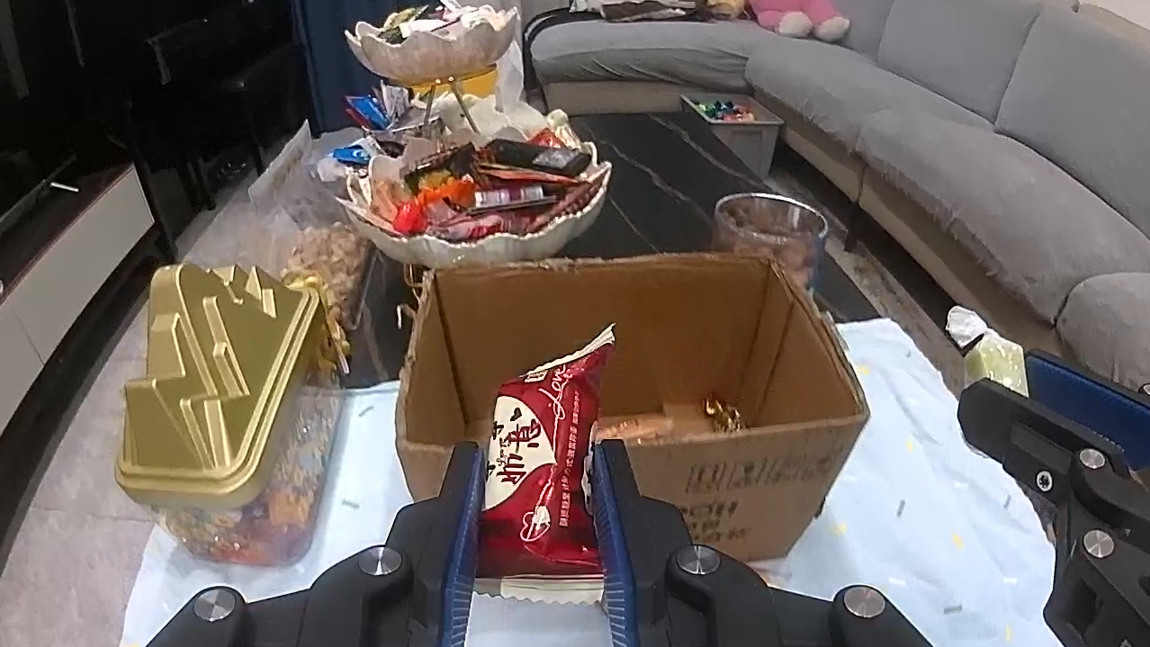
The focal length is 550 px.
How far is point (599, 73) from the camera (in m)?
1.773
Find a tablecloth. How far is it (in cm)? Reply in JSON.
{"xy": [886, 516], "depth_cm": 33.9}
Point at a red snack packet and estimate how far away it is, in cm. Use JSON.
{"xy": [544, 462], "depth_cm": 10.8}
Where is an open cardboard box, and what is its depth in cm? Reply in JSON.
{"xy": [805, 480], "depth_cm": 26.1}
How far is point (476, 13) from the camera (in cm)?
57.3
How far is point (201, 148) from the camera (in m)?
1.706
